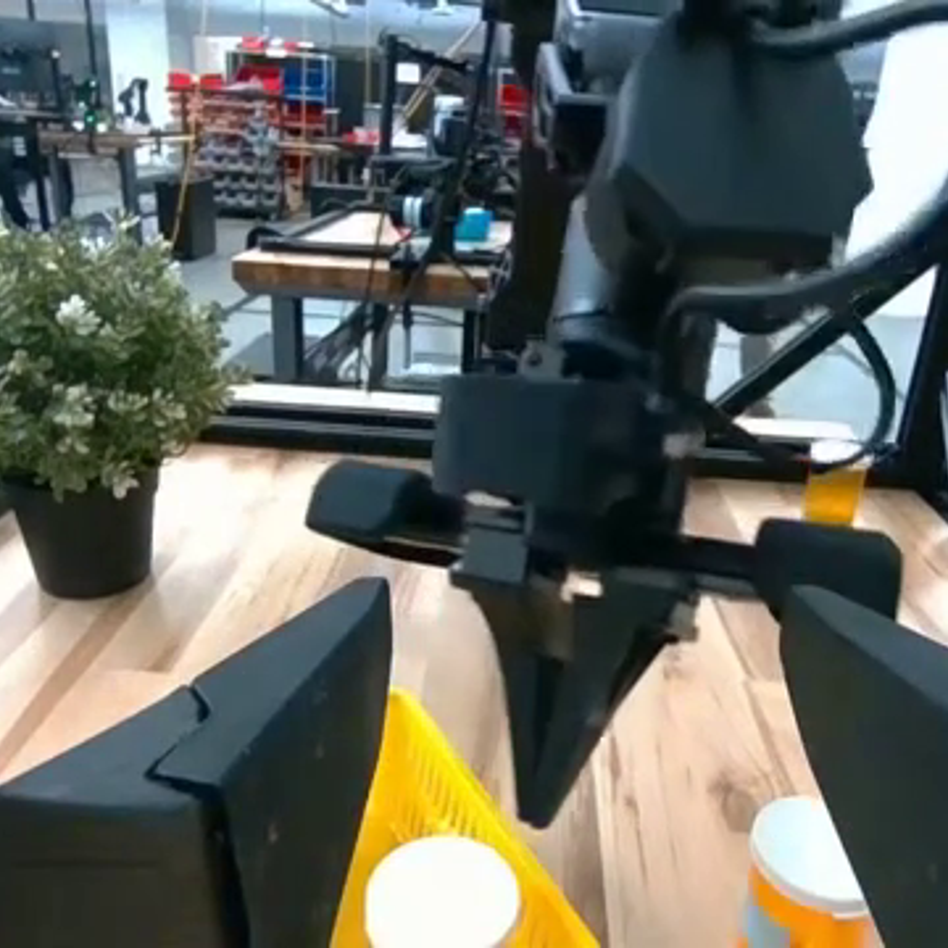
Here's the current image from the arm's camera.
Lateral offset direction of the yellow basket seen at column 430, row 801 relative to the TCP: left or right?
Left

Q: in the tool frame, how should the end effector translate to align with the white cap seen at column 443, row 896? A rough figure will do.
3 centimetres to the left; 14 centimetres down

How far ahead of the fingertips, along the gripper's axis, is the yellow basket? A rough figure will do.
17 centimetres

How far forward of the tool tip is the white cap seen at column 443, row 896, along the tool axis? A rough figure will do.
10 centimetres

